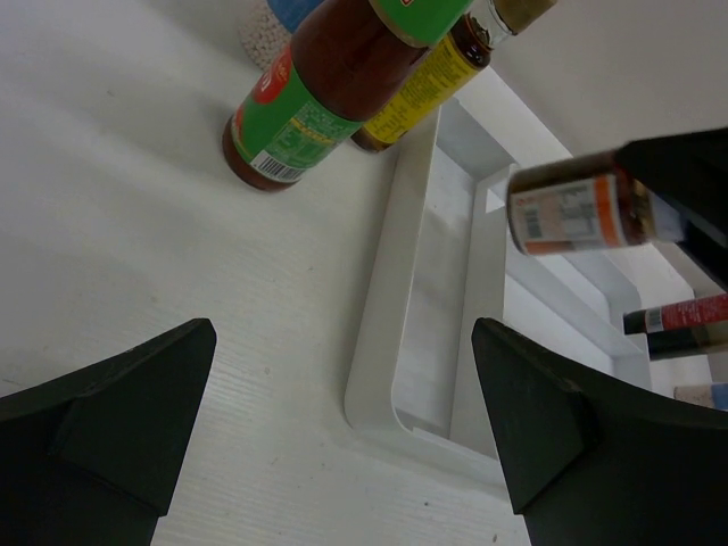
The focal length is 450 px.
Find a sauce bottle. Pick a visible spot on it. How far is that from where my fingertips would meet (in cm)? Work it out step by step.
Where the fingertips would meet: at (341, 328), depth ≈ 14.9 cm
Sauce bottle: at (355, 50), depth ≈ 18.1 cm
Ahead = object depth - fingertip depth = 18.1 - 14.9 = 3.2 cm
Right of the fingertips ≈ 0.5 cm
Down from the fingertips ≈ -11.0 cm
Total distance = sqrt(ahead^2 + right^2 + down^2) = sqrt(3.2^2 + 0.5^2 + (-11.0)^2) = 11.5 cm
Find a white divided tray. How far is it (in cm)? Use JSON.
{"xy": [440, 278], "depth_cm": 34.8}
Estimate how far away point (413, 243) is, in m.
0.277
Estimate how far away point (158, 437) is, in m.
0.111
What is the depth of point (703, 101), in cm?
54.4
